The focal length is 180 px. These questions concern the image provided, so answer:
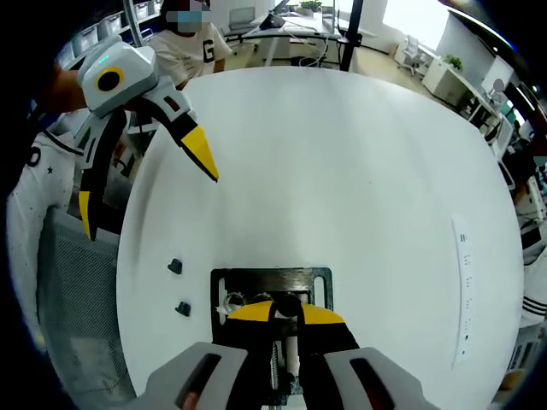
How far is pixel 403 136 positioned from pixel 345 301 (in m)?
0.338

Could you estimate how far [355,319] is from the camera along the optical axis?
0.590 feet

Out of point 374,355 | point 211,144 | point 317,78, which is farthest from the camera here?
point 317,78

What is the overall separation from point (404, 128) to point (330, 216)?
296mm

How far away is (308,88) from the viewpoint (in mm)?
333

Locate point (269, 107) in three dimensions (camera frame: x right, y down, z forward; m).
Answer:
(-0.023, -0.210, 0.303)

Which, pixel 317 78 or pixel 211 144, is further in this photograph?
pixel 317 78

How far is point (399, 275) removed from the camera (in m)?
0.197

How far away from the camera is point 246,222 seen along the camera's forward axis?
8.74 inches

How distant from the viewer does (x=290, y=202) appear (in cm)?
23.2

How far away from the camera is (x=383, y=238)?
21.5cm

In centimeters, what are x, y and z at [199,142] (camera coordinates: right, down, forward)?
(-6.8, -6.1, 13.0)

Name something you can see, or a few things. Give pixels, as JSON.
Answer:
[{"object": "small dark rubber stopper", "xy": [288, 302]}]

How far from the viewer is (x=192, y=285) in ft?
0.631

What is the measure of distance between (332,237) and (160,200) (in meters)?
0.254

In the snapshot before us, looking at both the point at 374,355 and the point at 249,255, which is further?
the point at 249,255

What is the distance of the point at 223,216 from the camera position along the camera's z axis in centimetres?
22.5

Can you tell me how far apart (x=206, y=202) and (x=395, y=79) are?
3271 mm
